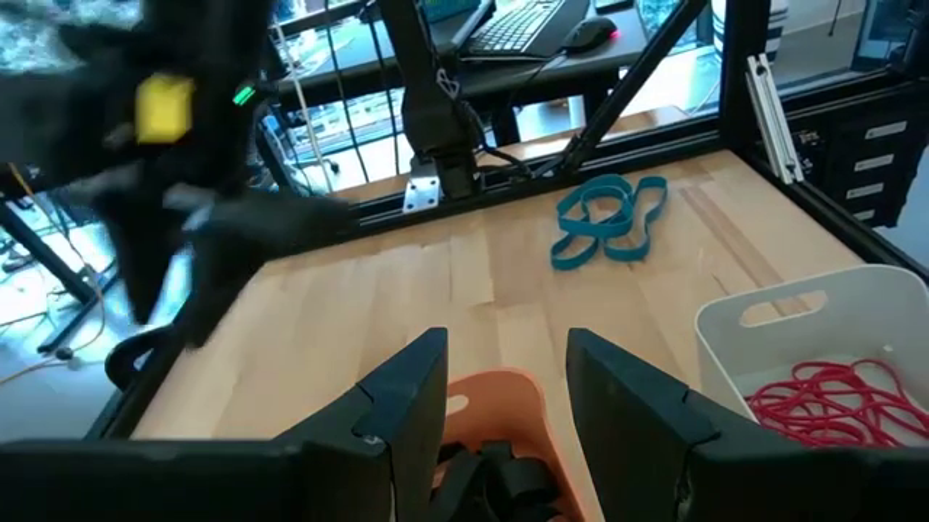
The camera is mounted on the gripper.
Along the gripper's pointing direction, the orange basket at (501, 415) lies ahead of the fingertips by 0.17 m.
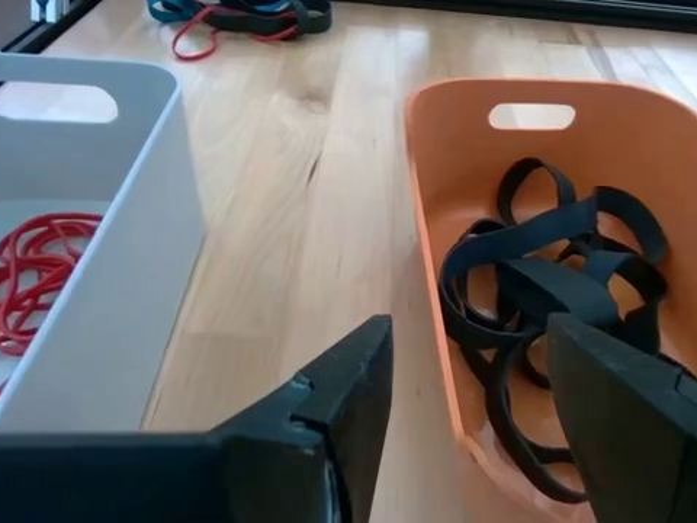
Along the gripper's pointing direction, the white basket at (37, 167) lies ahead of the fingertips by 0.15 m.
